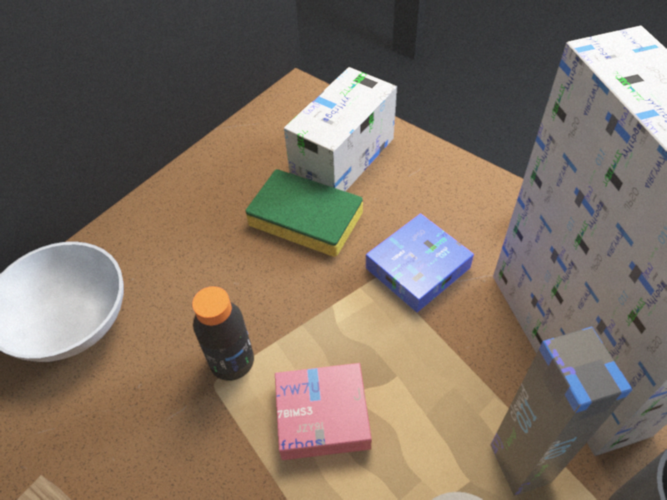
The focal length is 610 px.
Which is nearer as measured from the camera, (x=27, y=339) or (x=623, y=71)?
(x=623, y=71)

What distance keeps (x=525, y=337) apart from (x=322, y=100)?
1.117 ft

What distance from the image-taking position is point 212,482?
1.700ft

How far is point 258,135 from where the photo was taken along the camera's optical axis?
780mm

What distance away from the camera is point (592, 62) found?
39.7 cm

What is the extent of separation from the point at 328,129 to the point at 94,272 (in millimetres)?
290

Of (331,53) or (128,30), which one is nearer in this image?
(128,30)

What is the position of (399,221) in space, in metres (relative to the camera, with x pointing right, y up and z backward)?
(0.075, 0.033, -0.687)

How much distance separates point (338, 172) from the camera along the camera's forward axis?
67.6 cm

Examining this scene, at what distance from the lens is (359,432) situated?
20.26 inches

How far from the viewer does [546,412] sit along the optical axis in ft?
1.31

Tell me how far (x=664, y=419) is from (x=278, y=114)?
1.842 ft

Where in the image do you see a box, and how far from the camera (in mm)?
(558,408), 382 mm

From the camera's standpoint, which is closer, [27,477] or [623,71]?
[623,71]

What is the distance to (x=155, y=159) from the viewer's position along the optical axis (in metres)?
0.73

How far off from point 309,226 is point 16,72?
0.31m

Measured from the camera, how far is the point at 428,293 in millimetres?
601

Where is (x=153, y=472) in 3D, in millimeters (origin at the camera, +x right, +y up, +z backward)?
(-156, -193, -525)
